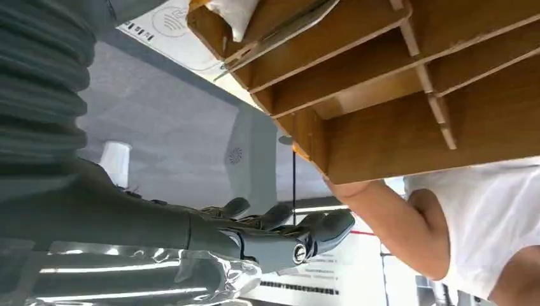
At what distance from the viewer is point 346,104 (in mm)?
233

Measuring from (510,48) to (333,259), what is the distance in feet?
19.843

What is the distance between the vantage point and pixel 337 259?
5601 mm

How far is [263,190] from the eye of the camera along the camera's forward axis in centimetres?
133.5

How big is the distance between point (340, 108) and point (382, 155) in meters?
0.054

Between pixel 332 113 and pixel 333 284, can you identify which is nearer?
pixel 332 113

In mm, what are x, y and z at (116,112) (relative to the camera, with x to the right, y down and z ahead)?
(-1177, -324, 2099)

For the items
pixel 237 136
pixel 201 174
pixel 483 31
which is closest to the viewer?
pixel 483 31

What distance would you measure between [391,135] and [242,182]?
3.718 ft

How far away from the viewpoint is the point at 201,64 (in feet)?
0.861

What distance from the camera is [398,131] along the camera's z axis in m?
0.211

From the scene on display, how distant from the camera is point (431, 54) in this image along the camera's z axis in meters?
0.135

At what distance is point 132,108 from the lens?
2.025 metres

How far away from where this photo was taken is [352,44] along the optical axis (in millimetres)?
140

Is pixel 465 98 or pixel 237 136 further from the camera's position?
pixel 237 136

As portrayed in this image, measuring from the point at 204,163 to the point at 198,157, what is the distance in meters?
0.214

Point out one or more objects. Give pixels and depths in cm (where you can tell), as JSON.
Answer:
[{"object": "box", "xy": [407, 146], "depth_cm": 20.5}, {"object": "contactless symbol", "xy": [167, 24]}]

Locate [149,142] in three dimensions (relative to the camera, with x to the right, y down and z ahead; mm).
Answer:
(-1208, -123, 2739)
